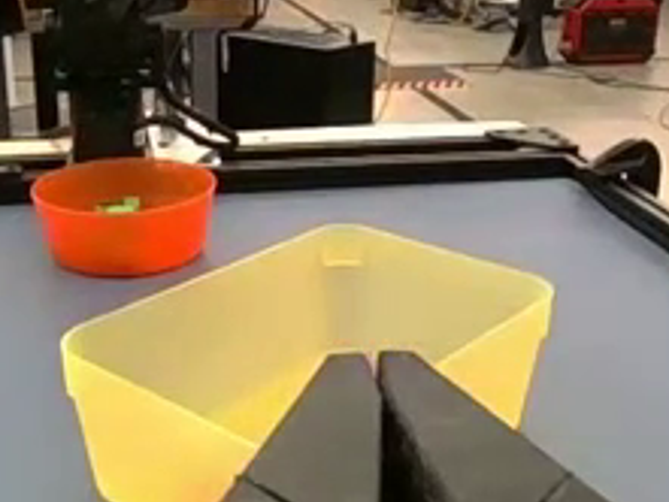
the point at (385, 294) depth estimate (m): 0.49
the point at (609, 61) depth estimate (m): 5.45
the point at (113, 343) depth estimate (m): 0.40
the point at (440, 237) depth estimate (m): 0.67
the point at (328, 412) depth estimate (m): 0.09
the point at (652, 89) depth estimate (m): 5.04
